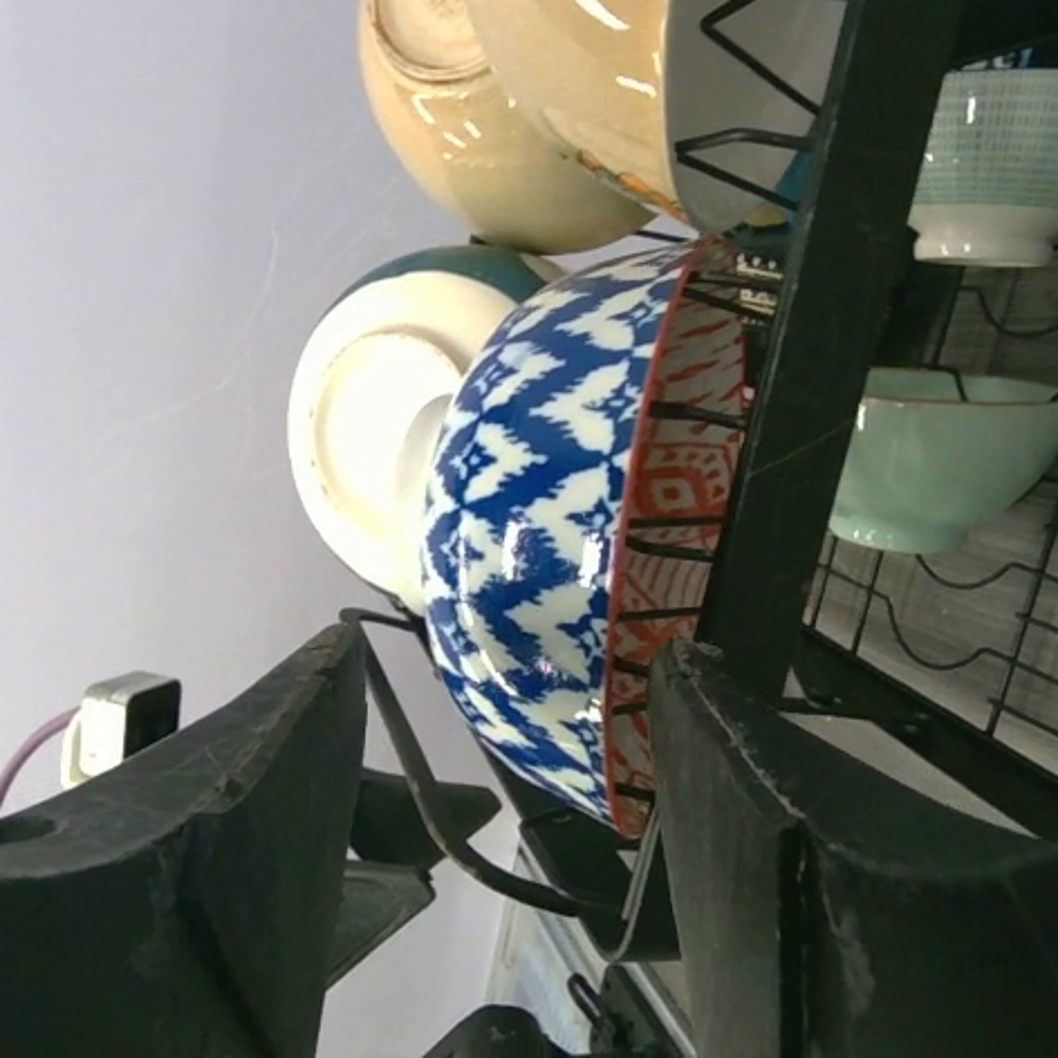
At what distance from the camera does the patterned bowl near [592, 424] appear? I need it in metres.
0.143
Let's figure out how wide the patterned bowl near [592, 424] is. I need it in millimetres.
47
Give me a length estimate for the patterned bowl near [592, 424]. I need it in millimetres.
89
